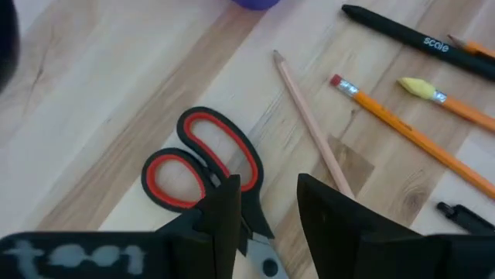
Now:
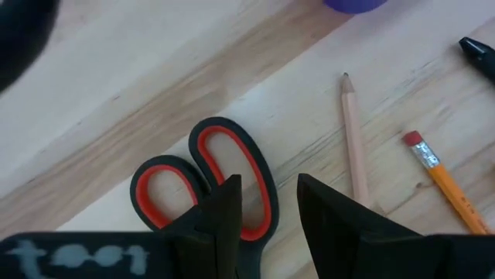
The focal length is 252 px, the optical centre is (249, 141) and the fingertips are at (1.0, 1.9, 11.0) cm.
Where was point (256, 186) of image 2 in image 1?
[240, 151]
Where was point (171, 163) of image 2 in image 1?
[170, 152]
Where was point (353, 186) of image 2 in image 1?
[309, 128]
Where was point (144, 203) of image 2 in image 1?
[157, 192]
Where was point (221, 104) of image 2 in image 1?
[193, 99]
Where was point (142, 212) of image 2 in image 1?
[158, 199]
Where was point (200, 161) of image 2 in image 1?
[192, 144]
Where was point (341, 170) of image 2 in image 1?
[295, 119]
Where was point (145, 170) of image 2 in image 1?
[150, 165]
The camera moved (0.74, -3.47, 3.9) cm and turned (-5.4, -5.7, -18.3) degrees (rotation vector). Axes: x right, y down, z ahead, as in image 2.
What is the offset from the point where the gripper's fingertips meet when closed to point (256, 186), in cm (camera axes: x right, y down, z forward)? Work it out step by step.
In image 1: (240, 151)
Lens distortion: small
With the camera's turn undone = (240, 151) rotated by (5.4, 5.7, 18.3) degrees = (266, 128)
Disparity in y = 128 - 186 = -58 px
Pixels from centre = 128 - 141 = -13 px
Depth = (focal length × move down - pixels from centre × move ahead) / disparity = (252 × (-3.47) - (-13) × 3.9) / (-58) = (-874.44 - (-50.7)) / (-58) = -823.74 / (-58) = 14.2 cm
Right of the camera = (x - centre x) × depth / focal length = (256 - 249) × 14.2 / 252 = 0.4 cm
Down from the camera = (y - centre y) × depth / focal length = (186 - 141) × 14.2 / 252 = 2.5 cm
Offset = (right, down, depth) - fingertips = (0.4, 2.5, 14.2) - (1.0, 1.9, 11.0) = (-0.6, 0.6, 3.2) cm
If I closed now, would that point be between the fingertips? no
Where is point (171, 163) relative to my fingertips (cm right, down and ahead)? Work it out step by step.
In image 1: (170, 152)
Lens distortion: small
With the camera's turn undone = (170, 152) rotated by (5.4, 5.7, 18.3) degrees = (200, 108)
Disparity in y = 108 - 163 = -55 px
Pixels from centre = 108 - 141 = -33 px
Depth = (focal length × move down - pixels from centre × move ahead) / disparity = (252 × (-3.47) - (-33) × 3.9) / (-55) = (-874.44 - (-128.7)) / (-55) = -745.74 / (-55) = 13.6 cm
Right of the camera = (x - centre x) × depth / focal length = (171 - 249) × 13.6 / 252 = -4.2 cm
Down from the camera = (y - centre y) × depth / focal length = (163 - 141) × 13.6 / 252 = 1.2 cm
Offset = (right, down, depth) - fingertips = (-4.2, 1.2, 13.6) - (1.0, 1.9, 11.0) = (-5.2, -0.7, 2.6) cm
If I closed now, would that point be between the fingertips? no
